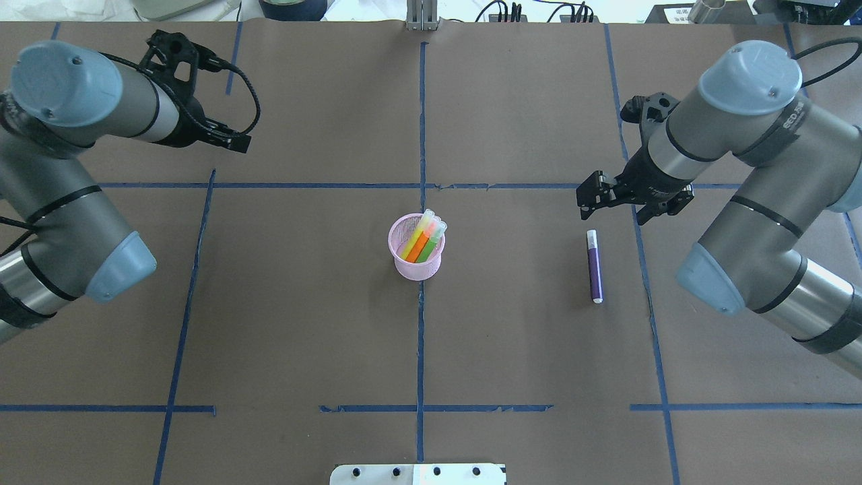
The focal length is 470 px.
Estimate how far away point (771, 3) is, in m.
1.202
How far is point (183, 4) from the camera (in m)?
1.152
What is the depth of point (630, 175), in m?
0.619
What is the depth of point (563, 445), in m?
0.739
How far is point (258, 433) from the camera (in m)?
0.739
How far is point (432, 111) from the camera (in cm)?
95.6
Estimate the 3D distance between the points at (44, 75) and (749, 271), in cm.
69.4
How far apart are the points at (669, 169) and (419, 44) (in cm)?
65.3
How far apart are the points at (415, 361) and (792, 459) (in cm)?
60.9
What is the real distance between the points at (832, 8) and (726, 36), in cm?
38.4
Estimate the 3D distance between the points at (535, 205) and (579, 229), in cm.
9.2
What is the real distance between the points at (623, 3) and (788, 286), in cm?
100.2
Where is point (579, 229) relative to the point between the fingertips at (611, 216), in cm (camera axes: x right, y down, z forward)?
-1.1, 1.7, 12.6
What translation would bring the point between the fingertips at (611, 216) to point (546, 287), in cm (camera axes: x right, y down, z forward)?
-8.1, 12.1, 8.8
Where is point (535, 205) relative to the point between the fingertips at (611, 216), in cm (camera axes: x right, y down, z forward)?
-8.6, -3.0, 14.9
